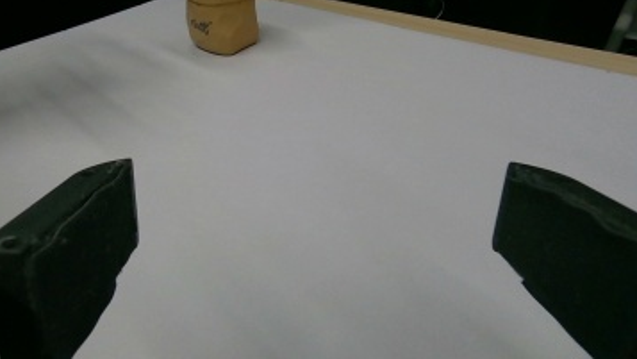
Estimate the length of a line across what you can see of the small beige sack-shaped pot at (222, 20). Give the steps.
Real size ≈ 7.7 cm
Opposite edges: (186, 15), (253, 8)
Size in the image = √((253 − 186)² + (15 − 8)²) = 67 px
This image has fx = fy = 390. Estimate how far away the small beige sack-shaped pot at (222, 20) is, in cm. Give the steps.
Distance from the camera = focal length × real size / size in the image = 390 × 7.7 / 67 = 44.8 cm
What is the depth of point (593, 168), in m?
0.244
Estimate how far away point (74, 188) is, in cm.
7.5
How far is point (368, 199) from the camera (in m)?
0.244
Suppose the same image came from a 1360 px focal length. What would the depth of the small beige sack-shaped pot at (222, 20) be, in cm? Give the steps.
Distance from the camera = focal length × real size / size in the image = 1360 × 7.7 / 67 = 156.3 cm
